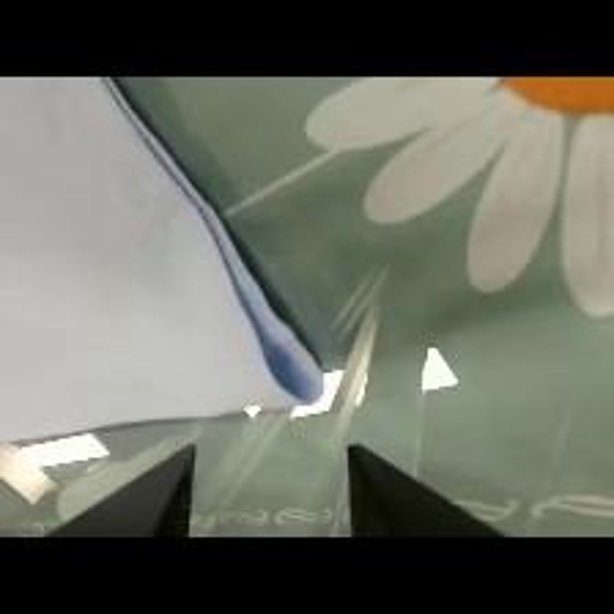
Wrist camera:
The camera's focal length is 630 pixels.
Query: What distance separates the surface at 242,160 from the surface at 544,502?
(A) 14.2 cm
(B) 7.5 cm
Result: A
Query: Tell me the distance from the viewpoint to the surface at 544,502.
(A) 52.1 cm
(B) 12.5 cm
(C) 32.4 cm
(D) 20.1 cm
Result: D
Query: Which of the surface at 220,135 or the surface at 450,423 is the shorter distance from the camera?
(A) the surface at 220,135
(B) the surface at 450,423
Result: A
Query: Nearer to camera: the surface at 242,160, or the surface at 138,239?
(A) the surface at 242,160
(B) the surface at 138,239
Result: A
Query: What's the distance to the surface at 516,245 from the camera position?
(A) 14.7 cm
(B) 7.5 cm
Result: A
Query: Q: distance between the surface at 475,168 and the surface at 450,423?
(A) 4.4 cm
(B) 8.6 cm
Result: B
